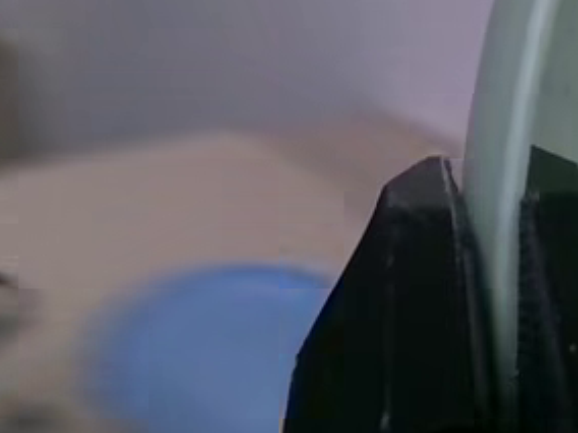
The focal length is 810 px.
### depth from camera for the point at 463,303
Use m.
0.064

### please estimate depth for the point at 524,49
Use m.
0.070

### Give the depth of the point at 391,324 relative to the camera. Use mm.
64

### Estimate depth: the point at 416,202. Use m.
0.072

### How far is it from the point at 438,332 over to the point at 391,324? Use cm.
0.4

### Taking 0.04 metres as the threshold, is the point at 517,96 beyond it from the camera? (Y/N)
Y

